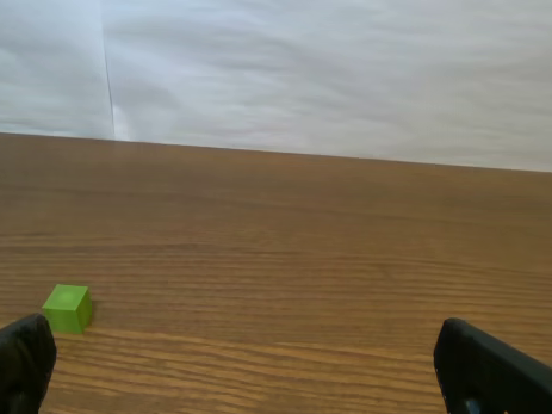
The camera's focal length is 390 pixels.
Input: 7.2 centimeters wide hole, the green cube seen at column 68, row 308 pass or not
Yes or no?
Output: yes
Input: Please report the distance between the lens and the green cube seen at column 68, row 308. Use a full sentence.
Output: From the viewpoint of this photo, the green cube seen at column 68, row 308 is 30.0 centimeters away.
